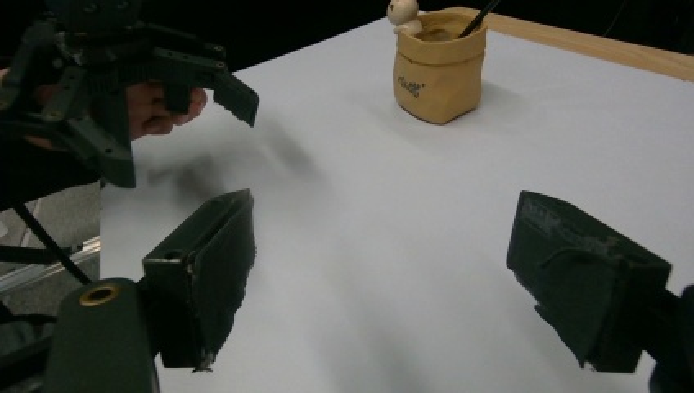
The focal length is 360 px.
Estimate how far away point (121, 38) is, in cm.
22.4
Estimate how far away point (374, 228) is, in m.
0.250
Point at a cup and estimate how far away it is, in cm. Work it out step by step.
Pixel: (441, 64)
Edges: (396, 61), (482, 70)
Size in the image = √((482 − 396)² + (70 − 61)²) = 86 px
Real size ≈ 7.4 cm
Distance = focal length × real size / size in the image = 360 × 7.4 / 86 = 31.0 cm
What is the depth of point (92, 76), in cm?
20.9
